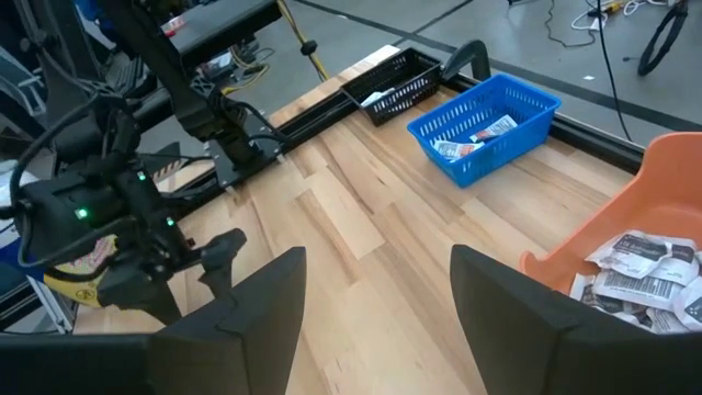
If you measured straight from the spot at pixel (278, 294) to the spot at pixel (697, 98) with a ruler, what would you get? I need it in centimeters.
203.1 cm

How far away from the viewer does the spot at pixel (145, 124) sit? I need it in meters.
1.013 m

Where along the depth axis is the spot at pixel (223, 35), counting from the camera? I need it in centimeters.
99.8 cm

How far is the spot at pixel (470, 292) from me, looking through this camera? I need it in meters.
0.091 m

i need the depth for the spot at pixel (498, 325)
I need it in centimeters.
7.8 cm

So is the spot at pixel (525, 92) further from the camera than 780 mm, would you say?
No

